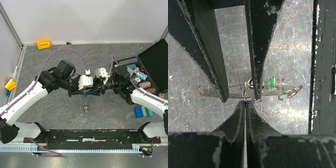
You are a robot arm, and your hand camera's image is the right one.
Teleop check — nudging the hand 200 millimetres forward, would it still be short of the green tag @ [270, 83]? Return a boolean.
false
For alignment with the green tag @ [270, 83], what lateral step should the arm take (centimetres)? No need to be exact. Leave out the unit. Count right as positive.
+6
